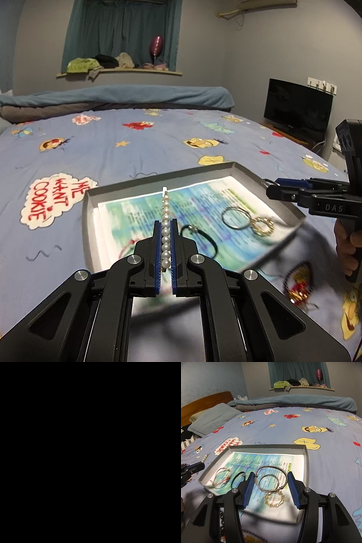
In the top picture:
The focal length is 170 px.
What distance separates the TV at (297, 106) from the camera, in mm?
1176
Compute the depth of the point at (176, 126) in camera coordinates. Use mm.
683
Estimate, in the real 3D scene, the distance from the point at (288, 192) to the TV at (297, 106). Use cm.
153.5
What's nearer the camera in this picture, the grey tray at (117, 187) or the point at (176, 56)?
grey tray at (117, 187)
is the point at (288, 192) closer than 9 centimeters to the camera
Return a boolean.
False
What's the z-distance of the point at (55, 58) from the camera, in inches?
48.0
